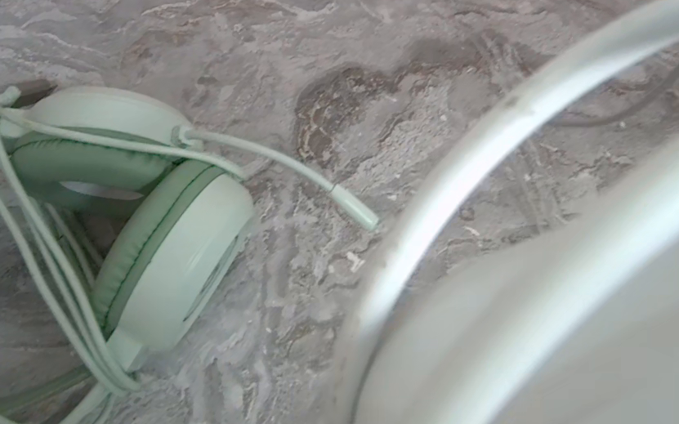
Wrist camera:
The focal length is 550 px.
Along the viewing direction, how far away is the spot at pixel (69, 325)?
270 millimetres
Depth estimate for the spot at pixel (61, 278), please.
278 millimetres
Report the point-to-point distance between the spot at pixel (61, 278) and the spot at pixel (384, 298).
238 millimetres
